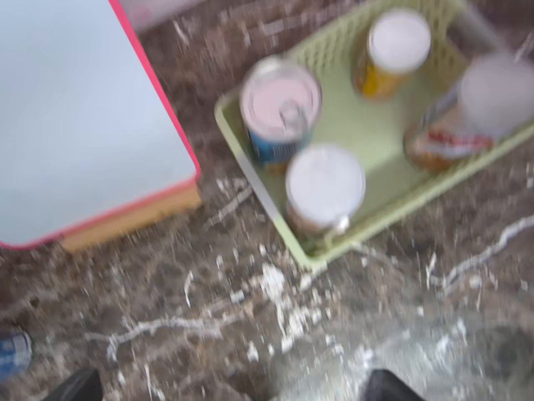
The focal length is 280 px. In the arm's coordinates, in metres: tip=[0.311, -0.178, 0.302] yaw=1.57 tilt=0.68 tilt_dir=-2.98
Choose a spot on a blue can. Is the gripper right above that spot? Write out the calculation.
Blue can: at (281, 93)
Where the gripper would land: (261, 310)
Gap right in the picture ≈ 0.032 m
Gap up in the picture ≈ 0.218 m
Picture right, in the arm's axes = (cos(yaw), sin(yaw)) = (cos(1.57), sin(1.57)) = (0.001, 1.000)
Picture up, in the arm's axes = (-sin(yaw), cos(yaw)) = (-1.000, 0.001)
Move = gap right * picture right + gap up * picture up = 0.032 * (0.001, 1.000) + 0.218 * (-1.000, 0.001) = (-0.218, 0.032) m
Target = tip + move = (0.311, -0.178) + (-0.218, 0.032) = (0.093, -0.146) m
Length of the move = sqrt((-0.218)^2 + 0.032^2) = 0.220 m
Lined up (within 0.02 m)? 0.220 >= 0.02, so no
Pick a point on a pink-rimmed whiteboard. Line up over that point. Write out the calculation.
Pink-rimmed whiteboard: at (7, 121)
Where the gripper would land: (261, 310)
Gap right in the picture ≈ -0.199 m
Gap up in the picture ≈ 0.157 m
Picture right, in the arm's axes = (cos(yaw), sin(yaw)) = (cos(1.57), sin(1.57)) = (0.001, 1.000)
Picture up, in the arm's axes = (-sin(yaw), cos(yaw)) = (-1.000, 0.001)
Move = gap right * picture right + gap up * picture up = -0.199 * (0.001, 1.000) + 0.157 * (-1.000, 0.001) = (-0.157, -0.199) m
Target = tip + move = (0.311, -0.178) + (-0.157, -0.199) = (0.154, -0.377) m
Length of the move = sqrt((-0.157)^2 + (-0.199)^2) = 0.253 m
Lined up before moving (within 0.02 m)? 0.253 >= 0.02, so no
